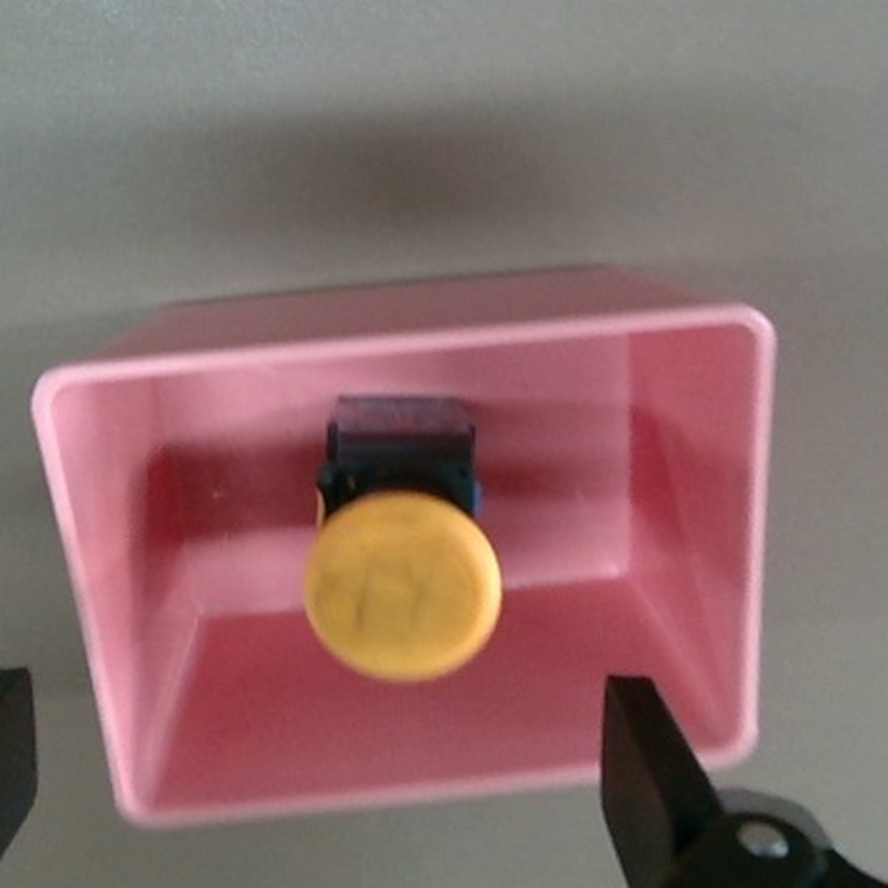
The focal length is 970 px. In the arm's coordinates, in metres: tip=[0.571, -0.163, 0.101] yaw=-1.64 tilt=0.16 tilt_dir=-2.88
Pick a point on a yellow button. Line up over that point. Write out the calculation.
Yellow button: at (403, 589)
Going straight down, the gripper lands at: (327, 615)
Offset right in the image ~ 0.016 m
Offset up in the image ~ 0.005 m
Image right, in the arm's axes = (cos(yaw), sin(yaw)) = (cos(-1.64), sin(-1.64)) = (-0.069, -0.998)
Image up, in the arm's axes = (-sin(yaw), cos(yaw)) = (0.998, -0.069)
Move = offset right * image right + offset up * image up = 0.016 * (-0.069, -0.998) + 0.005 * (0.998, -0.069) = (0.004, -0.016) m
Goal = tip + move = (0.571, -0.163) + (0.004, -0.016) = (0.575, -0.179) m
Length of the move = sqrt(0.004**2 + (-0.016)**2) = 0.016 m
Lined up already (within 0.02 m)? 0.016 < 0.02, so yes
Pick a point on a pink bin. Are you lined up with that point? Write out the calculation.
Pink bin: at (411, 326)
Going straight down, the gripper lands at: (327, 615)
Offset right in the image ~ 0.018 m
Offset up in the image ~ 0.051 m
Image right, in the arm's axes = (cos(yaw), sin(yaw)) = (cos(-1.64), sin(-1.64)) = (-0.069, -0.998)
Image up, in the arm's axes = (-sin(yaw), cos(yaw)) = (0.998, -0.069)
Move = offset right * image right + offset up * image up = 0.018 * (-0.069, -0.998) + 0.051 * (0.998, -0.069) = (0.050, -0.021) m
Goal = tip + move = (0.571, -0.163) + (0.050, -0.021) = (0.621, -0.184) m
Length of the move = sqrt(0.050**2 + (-0.021)**2) = 0.054 m
Lined up (within 0.02 m)? 0.054 >= 0.02, so no
